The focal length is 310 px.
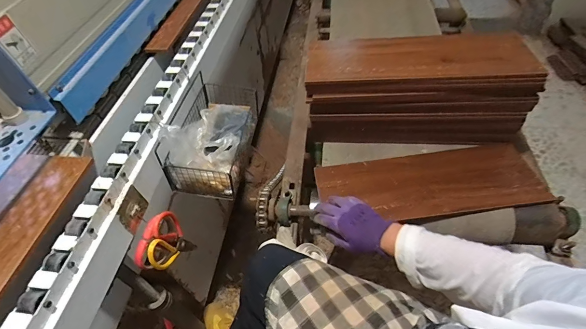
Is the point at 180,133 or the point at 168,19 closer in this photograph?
the point at 180,133

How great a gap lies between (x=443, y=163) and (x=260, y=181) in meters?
1.05

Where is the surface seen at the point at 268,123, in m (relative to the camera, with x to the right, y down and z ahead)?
(-0.153, -0.259, 1.978)

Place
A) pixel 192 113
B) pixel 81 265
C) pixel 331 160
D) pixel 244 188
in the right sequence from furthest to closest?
pixel 244 188 > pixel 331 160 > pixel 192 113 > pixel 81 265

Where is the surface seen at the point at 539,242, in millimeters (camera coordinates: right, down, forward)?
(537, 170, 684)

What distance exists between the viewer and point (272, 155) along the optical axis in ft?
5.93

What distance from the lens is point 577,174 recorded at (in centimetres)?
167.1

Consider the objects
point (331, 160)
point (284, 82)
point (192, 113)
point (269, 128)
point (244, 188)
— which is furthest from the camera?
point (284, 82)

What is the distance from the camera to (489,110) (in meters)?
0.71

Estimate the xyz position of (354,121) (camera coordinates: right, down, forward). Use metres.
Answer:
(0.148, -0.104, 0.758)

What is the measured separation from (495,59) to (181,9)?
777 mm

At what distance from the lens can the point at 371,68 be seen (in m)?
0.67

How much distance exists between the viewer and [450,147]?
801 millimetres

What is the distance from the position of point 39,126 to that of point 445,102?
76.7cm

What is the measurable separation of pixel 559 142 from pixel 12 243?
2491 millimetres

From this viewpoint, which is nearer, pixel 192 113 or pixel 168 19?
pixel 192 113

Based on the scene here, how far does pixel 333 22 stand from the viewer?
1243 mm

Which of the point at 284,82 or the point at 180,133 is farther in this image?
the point at 284,82

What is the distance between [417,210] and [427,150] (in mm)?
205

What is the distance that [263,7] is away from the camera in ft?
5.67

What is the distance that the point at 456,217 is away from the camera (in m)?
0.65

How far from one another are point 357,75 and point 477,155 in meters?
0.36

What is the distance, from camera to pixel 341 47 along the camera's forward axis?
0.74 metres
